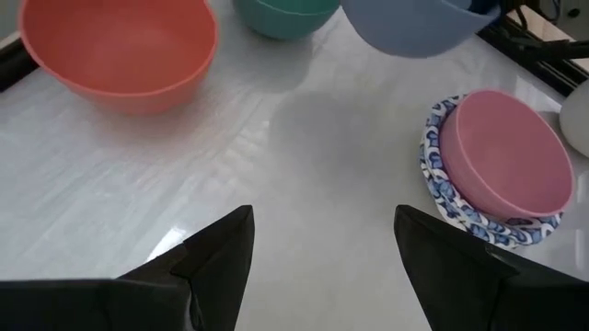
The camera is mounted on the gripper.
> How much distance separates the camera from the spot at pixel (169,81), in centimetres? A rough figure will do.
32 cm.
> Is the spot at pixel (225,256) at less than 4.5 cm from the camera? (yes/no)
No.
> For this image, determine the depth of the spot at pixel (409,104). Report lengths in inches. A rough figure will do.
17 in.
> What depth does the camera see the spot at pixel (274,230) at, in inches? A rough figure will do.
12 in.
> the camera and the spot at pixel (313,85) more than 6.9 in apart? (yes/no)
Yes.
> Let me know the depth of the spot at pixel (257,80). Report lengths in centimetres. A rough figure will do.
37 cm.
